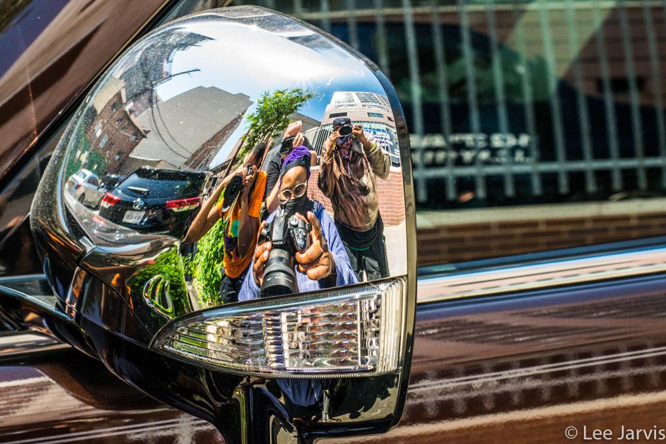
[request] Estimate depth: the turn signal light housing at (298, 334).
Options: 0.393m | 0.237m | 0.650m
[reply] 0.650m
